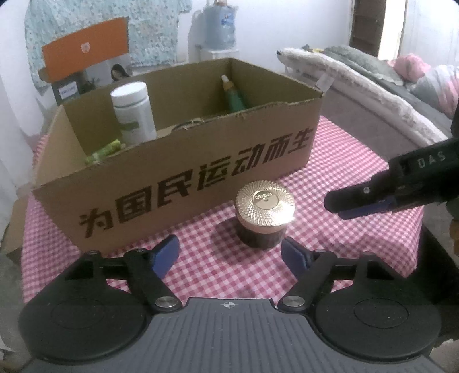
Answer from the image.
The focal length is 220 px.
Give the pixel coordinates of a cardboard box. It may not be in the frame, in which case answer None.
(x=183, y=172)
